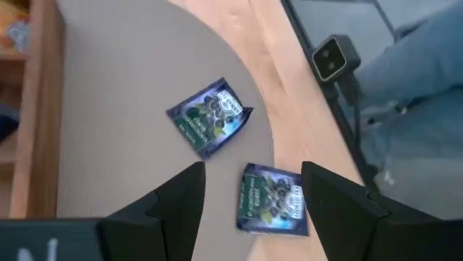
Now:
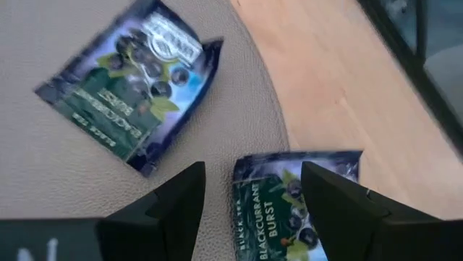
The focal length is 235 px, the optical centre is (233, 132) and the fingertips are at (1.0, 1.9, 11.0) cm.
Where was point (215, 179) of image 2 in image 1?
[234, 170]
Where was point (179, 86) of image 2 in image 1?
[228, 124]
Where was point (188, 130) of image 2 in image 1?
[228, 144]
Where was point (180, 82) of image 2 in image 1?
[229, 122]
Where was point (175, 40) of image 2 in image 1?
[231, 103]
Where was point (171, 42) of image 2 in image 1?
[229, 104]
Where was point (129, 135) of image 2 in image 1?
[201, 140]
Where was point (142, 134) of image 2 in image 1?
[207, 141]
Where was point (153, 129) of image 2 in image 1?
[213, 140]
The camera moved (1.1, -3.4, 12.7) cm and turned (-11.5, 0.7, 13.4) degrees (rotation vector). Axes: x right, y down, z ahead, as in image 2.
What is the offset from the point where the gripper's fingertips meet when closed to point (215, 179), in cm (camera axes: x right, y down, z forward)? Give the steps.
Match in image 1: (234, 170)
Lens distortion: small
With the camera's turn undone = (234, 170) rotated by (11.5, -0.7, -13.4) degrees = (234, 122)
Shift in y = 122 - 179 = -57 px
Pixels from centre = 122 - 132 = -10 px
Depth = (focal length * move down - pixels from centre * move ahead) / shift = (235 * (-3.4) - (-10) * 12.7) / (-57) = (-799 - (-127)) / (-57) = -672 / (-57) = 11.8 cm
Right of the camera = (x - centre x) * depth / focal length = (215 - 233) * 11.8 / 235 = -0.9 cm
Down from the camera = (y - centre y) * depth / focal length = (179 - 132) * 11.8 / 235 = 2.4 cm
From the fingertips = (right, down, depth) - fingertips = (-0.9, 2.4, 11.8) - (1.0, 1.9, 11.0) = (-1.9, 0.5, 0.8) cm
Is that point where the fingertips would close? maybe
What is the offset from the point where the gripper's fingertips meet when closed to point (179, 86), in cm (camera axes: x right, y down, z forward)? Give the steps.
Match in image 1: (228, 124)
Lens distortion: small
With the camera's turn undone = (228, 124) rotated by (11.5, -0.7, -13.4) degrees = (218, 78)
Shift in x = 218 - 179 = 39 px
Pixels from centre = 218 - 233 = -15 px
Depth = (focal length * move right - pixels from centre * move ahead) / shift = (235 * 1.1 - (-15) * 12.7) / 39 = (258.5 - (-190.5)) / 39 = 449 / 39 = 11.5 cm
Right of the camera = (x - centre x) * depth / focal length = (179 - 233) * 11.5 / 235 = -2.6 cm
Down from the camera = (y - centre y) * depth / focal length = (86 - 132) * 11.5 / 235 = -2.3 cm
From the fingertips = (right, down, depth) - fingertips = (-2.6, -2.3, 11.5) - (1.0, 1.9, 11.0) = (-3.6, -4.2, 0.5) cm
Is that point where the fingertips would close? no
